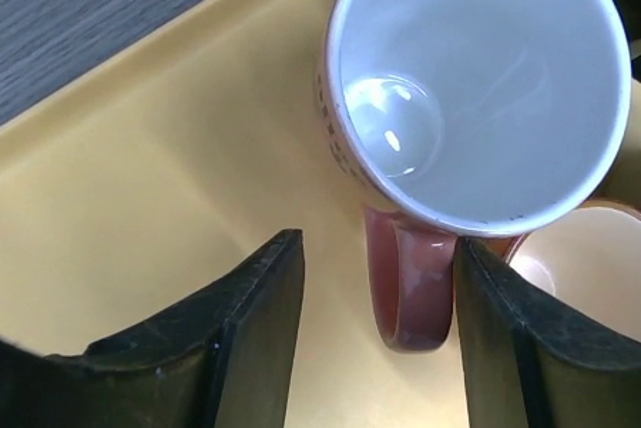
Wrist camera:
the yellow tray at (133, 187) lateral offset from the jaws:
Left 7.8 centimeters.
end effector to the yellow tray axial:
2.8 centimeters.
